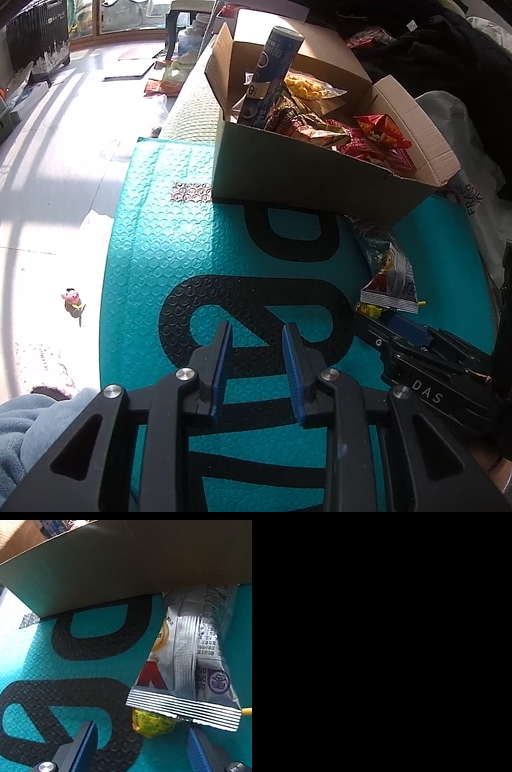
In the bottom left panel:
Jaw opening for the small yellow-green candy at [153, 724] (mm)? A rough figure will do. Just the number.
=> 24
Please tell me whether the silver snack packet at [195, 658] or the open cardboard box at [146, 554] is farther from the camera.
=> open cardboard box
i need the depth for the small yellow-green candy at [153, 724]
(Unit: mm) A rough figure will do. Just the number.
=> 118
